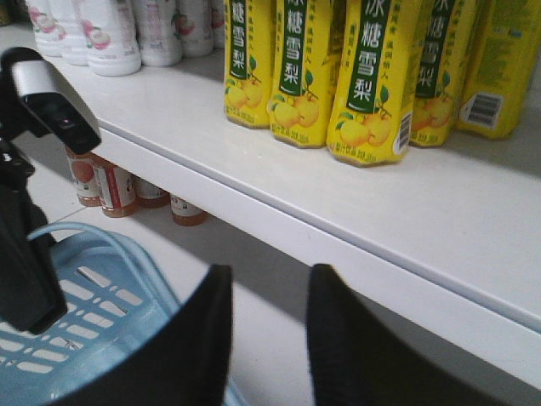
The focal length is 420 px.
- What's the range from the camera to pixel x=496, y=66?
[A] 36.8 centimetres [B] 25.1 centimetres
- [A]
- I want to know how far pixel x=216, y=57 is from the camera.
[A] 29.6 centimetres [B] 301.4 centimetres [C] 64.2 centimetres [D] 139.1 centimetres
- [C]
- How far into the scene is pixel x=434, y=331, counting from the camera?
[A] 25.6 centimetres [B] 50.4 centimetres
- [A]
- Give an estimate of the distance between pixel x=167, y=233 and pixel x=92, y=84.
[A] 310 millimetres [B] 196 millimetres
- [A]
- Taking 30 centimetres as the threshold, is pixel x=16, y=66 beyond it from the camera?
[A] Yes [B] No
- [B]
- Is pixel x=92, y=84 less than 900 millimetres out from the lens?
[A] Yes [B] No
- [A]
